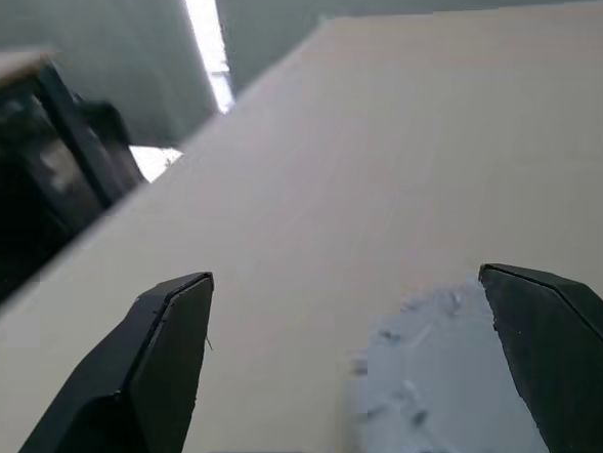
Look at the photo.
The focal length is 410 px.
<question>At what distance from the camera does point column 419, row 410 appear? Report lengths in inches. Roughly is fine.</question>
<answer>6</answer>
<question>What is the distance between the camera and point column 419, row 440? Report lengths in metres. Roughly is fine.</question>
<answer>0.14</answer>
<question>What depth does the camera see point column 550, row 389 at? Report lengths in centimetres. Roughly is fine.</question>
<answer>7</answer>
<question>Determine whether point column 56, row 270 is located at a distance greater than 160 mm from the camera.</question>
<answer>Yes.</answer>
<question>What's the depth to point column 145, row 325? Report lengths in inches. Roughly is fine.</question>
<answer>3</answer>
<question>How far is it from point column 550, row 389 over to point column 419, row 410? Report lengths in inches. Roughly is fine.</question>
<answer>3</answer>
